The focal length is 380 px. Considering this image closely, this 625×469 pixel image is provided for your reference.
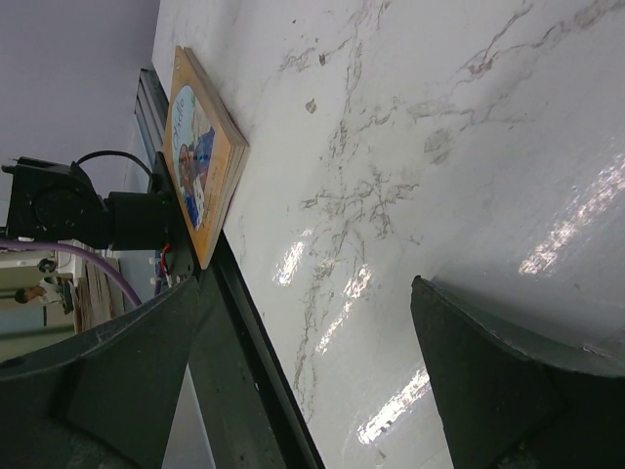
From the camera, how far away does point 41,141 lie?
2.007 ft

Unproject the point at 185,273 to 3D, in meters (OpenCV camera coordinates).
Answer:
(-0.123, 0.037, 0.373)

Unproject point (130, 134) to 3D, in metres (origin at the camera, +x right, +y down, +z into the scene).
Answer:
(-0.318, -0.179, 0.669)

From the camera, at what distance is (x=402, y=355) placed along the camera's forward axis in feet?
0.53

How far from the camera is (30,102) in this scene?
569mm

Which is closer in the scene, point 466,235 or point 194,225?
point 466,235

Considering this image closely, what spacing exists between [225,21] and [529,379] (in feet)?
1.12

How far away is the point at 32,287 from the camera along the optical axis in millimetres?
4238

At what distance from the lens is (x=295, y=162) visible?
22.9cm

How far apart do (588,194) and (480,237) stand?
0.113 feet

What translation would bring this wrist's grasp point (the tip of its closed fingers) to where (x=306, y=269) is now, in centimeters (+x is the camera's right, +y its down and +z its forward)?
(-0.1, -0.1, 7.0)

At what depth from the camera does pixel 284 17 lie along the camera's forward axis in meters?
0.24

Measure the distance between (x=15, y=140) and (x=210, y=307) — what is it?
1.650ft

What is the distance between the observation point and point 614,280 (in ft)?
0.33

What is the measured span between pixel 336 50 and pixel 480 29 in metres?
0.08

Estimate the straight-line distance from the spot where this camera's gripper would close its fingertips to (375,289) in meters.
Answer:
0.04

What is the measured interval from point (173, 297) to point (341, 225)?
0.10 metres

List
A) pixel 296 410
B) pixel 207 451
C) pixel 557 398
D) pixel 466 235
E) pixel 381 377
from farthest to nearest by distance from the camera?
1. pixel 207 451
2. pixel 296 410
3. pixel 381 377
4. pixel 466 235
5. pixel 557 398

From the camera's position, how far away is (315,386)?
212 mm

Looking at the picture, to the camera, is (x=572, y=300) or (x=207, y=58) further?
(x=207, y=58)

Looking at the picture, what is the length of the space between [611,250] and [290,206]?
0.16 metres

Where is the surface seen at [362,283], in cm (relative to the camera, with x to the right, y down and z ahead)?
(2.5, 2.3, 18.0)

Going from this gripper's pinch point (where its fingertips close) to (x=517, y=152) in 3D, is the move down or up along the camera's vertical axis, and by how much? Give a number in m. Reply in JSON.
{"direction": "up", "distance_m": 0.047}

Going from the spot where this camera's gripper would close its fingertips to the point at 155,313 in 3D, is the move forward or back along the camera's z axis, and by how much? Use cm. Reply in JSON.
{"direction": "back", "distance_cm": 4.0}

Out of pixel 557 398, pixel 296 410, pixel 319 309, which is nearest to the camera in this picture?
pixel 557 398

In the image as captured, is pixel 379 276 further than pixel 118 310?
No

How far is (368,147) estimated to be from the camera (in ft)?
0.58
